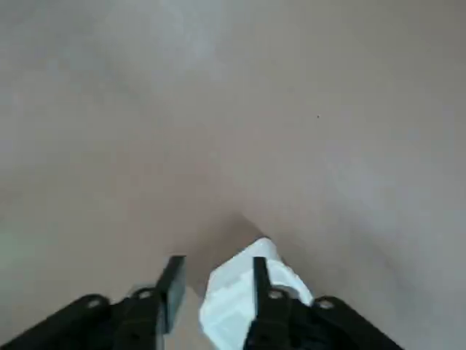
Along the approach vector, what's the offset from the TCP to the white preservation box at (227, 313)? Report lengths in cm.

21.6

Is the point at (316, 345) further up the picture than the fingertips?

no

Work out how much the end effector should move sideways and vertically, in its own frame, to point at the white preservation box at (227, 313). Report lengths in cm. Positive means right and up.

-0.5, -16.5

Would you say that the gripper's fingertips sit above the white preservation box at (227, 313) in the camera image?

yes

